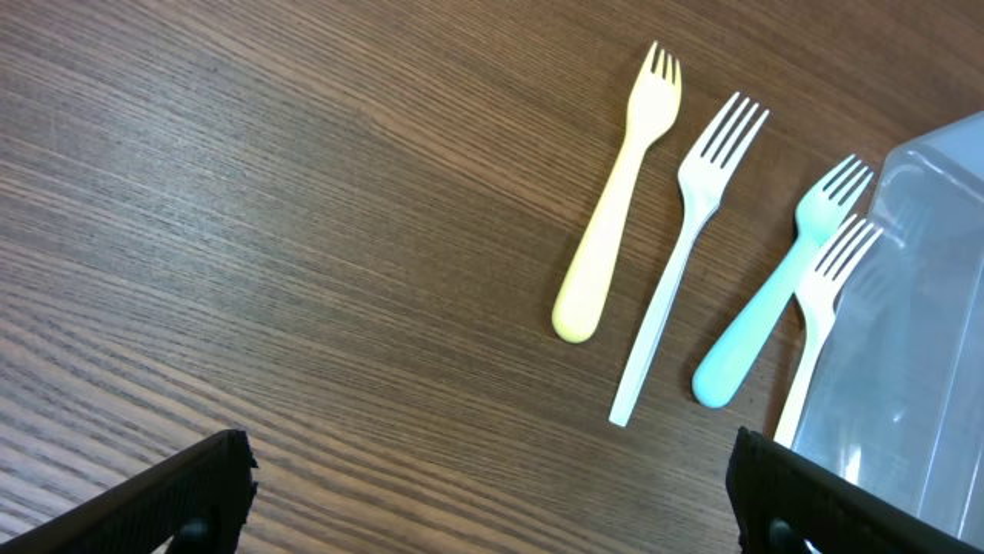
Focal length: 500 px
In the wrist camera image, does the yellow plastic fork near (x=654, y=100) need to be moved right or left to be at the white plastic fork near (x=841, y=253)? right
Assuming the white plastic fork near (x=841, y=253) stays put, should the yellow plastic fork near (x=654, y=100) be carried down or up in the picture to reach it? down
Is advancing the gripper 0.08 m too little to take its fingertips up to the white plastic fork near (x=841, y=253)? yes
